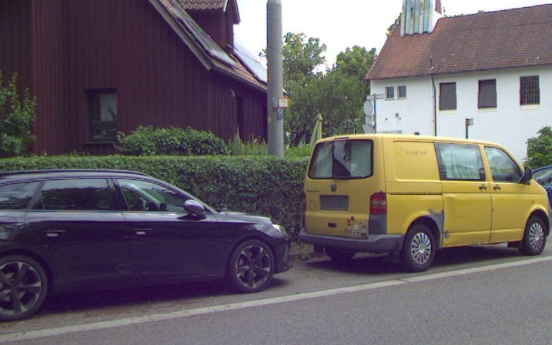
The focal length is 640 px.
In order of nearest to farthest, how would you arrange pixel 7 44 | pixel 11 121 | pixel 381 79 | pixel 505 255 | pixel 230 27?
1. pixel 505 255
2. pixel 11 121
3. pixel 7 44
4. pixel 230 27
5. pixel 381 79

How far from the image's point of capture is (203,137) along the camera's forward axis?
15587 millimetres

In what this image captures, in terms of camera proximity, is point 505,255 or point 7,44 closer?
point 505,255

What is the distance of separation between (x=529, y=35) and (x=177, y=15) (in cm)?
4215

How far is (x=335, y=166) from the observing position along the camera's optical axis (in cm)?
1016

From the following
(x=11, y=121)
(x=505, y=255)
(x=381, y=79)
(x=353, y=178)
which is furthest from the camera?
(x=381, y=79)

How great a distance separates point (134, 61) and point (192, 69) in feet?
5.14

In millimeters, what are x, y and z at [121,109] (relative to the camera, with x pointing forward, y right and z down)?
(16406, -3984, -1567)

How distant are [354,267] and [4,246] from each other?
4.74 metres

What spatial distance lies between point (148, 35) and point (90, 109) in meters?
2.56

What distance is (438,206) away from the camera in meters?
9.50

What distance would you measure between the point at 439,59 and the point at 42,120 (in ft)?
139

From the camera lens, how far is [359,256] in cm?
1034

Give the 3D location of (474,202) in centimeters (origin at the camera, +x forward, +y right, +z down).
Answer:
(999, 313, 46)

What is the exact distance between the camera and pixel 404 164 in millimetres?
9172

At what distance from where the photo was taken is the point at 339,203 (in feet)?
30.5

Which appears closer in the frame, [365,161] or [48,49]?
[365,161]

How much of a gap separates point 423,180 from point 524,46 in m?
45.3

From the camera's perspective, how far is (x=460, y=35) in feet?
179

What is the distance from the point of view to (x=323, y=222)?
9462 millimetres

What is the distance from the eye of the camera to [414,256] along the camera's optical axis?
9.15 m

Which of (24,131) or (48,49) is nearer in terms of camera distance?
(24,131)

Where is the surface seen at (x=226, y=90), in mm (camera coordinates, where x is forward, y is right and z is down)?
(17833, -1388, -2212)
